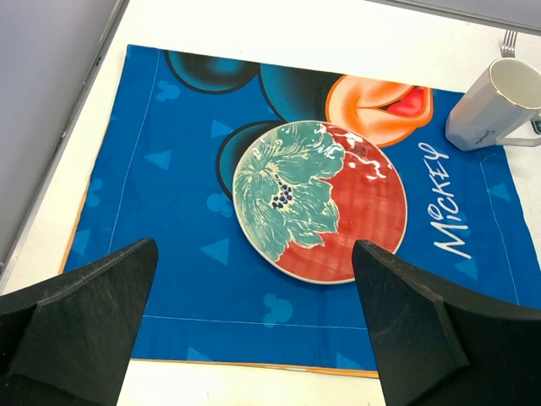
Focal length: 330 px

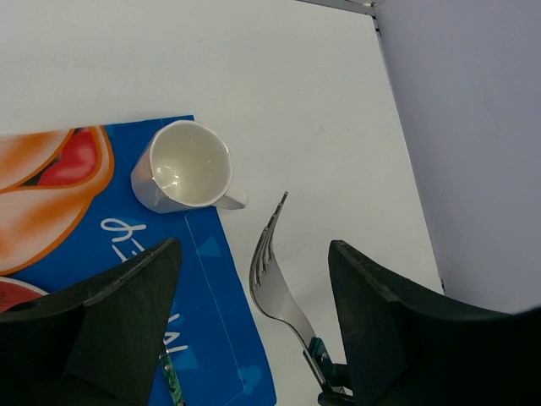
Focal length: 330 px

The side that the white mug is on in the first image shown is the right.
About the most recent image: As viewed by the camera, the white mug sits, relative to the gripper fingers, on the left.
